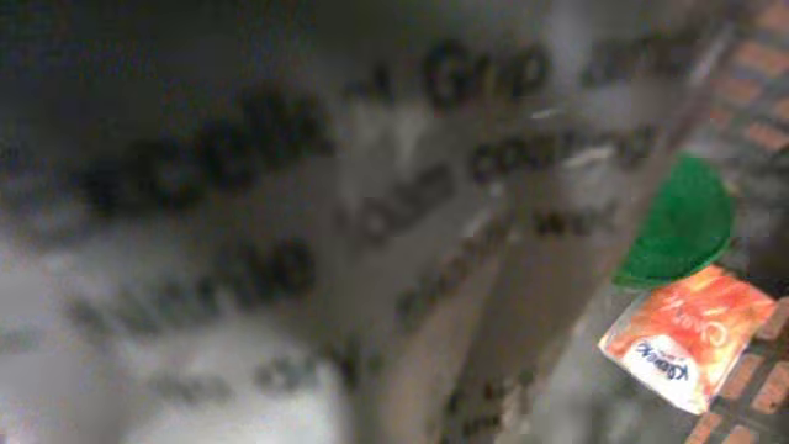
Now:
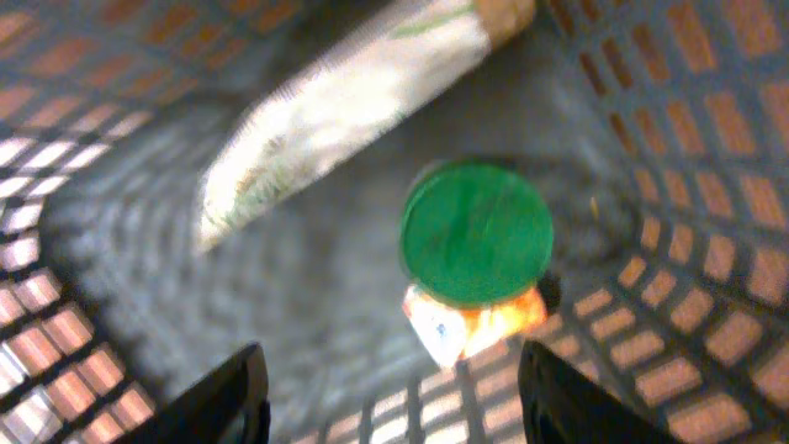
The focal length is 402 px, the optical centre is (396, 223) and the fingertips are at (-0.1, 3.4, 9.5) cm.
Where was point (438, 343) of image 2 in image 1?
[674, 390]
